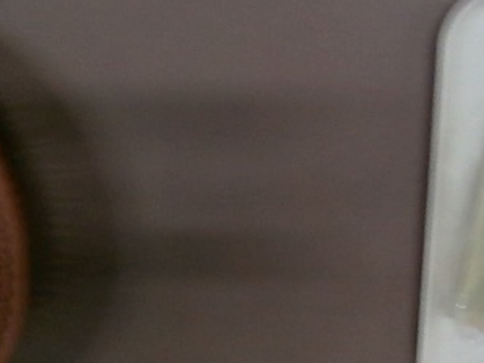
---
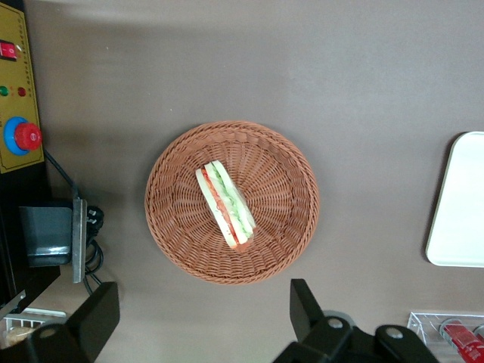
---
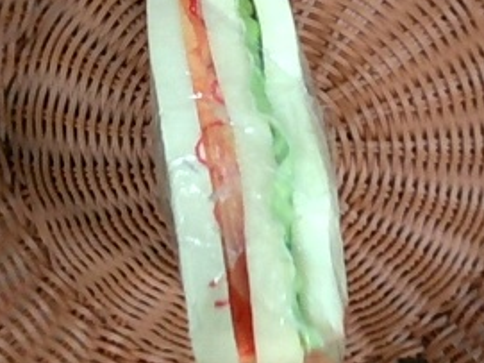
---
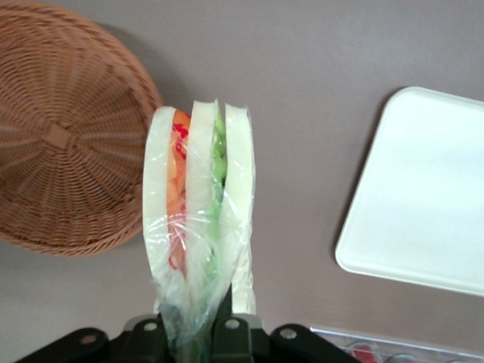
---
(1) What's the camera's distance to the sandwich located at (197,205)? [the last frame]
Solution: 136 mm
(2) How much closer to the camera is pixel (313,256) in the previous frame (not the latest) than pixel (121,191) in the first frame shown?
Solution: 213 mm
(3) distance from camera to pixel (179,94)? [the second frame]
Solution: 496 mm
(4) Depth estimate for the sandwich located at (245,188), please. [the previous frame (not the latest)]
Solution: 201 mm
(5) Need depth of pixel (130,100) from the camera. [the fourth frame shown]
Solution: 414 mm
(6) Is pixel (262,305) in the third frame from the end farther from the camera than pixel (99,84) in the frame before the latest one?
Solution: Yes
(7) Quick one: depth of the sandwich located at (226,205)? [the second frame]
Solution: 450 mm
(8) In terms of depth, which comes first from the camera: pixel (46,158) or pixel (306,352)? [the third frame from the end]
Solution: Pixel (306,352)
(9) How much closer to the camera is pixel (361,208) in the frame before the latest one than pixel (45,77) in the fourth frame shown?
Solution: 112 mm
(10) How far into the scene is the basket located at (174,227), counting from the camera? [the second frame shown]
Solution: 537 mm
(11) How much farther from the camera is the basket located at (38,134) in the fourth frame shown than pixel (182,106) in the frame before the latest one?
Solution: 215 mm
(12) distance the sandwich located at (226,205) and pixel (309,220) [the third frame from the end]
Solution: 149 mm
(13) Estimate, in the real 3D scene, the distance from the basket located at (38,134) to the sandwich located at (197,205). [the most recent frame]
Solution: 384 mm
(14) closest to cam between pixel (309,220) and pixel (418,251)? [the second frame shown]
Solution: Pixel (309,220)
